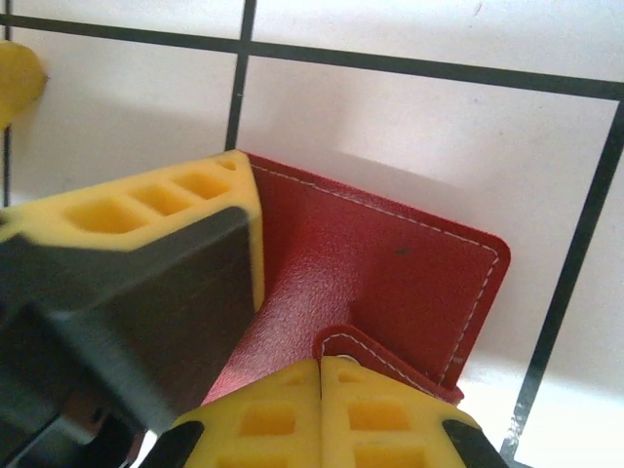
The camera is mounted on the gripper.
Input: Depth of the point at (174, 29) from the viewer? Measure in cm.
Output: 12.1cm.
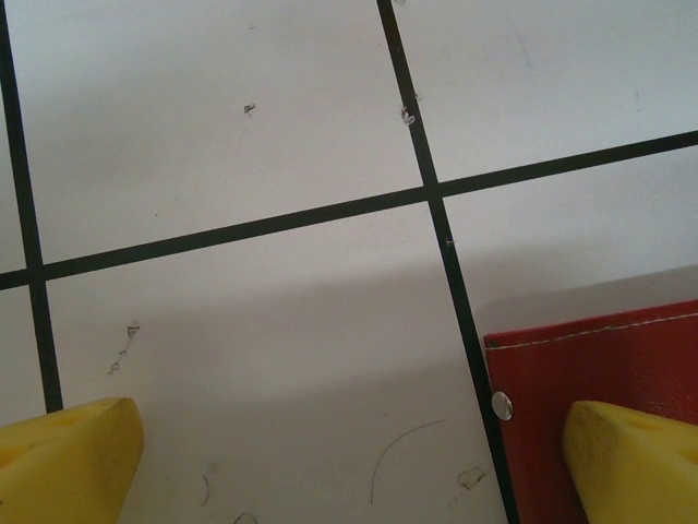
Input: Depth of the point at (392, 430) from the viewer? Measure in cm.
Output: 10.3cm.
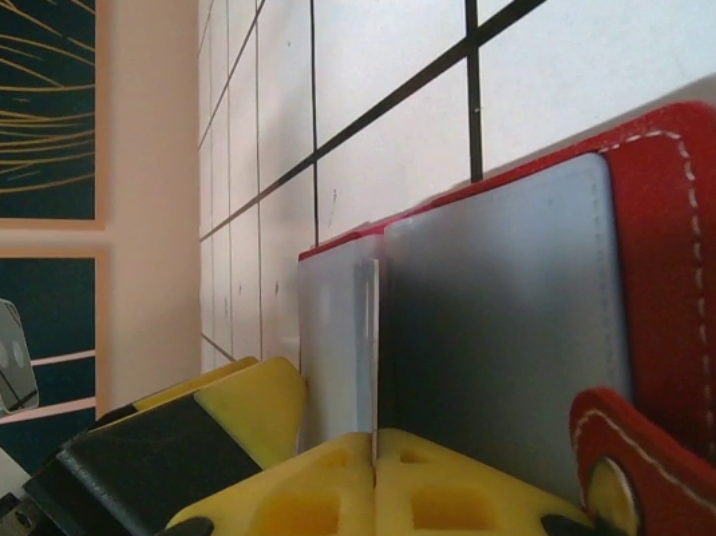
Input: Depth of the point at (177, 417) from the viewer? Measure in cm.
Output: 14.3cm.
